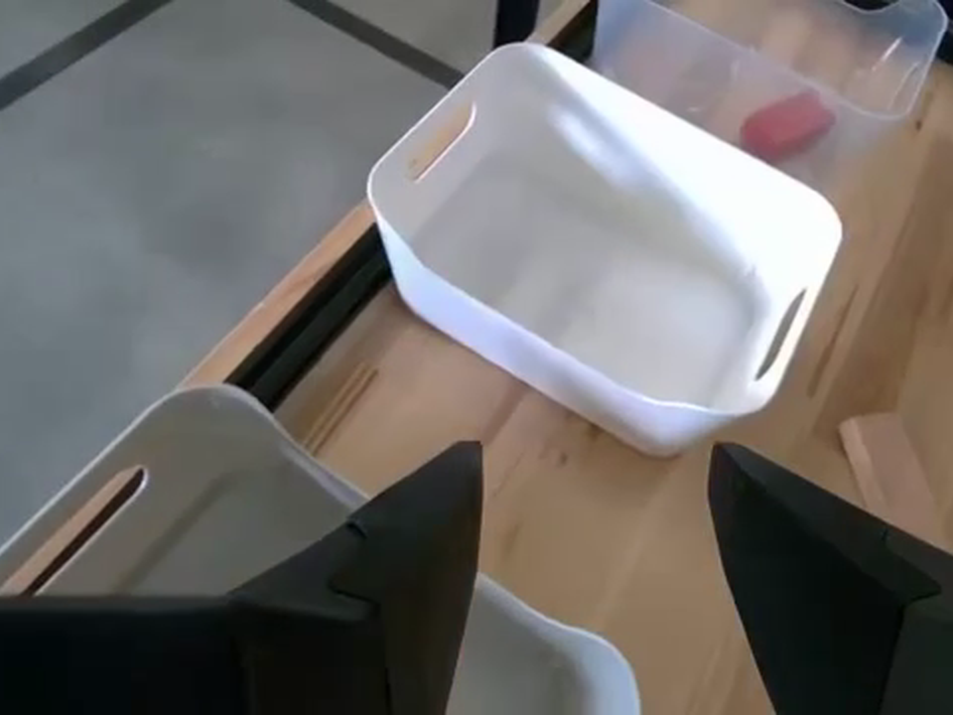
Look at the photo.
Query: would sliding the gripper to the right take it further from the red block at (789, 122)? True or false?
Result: false
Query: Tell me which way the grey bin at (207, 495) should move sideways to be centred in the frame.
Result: right
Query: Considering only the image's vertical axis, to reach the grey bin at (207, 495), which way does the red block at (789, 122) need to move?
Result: down
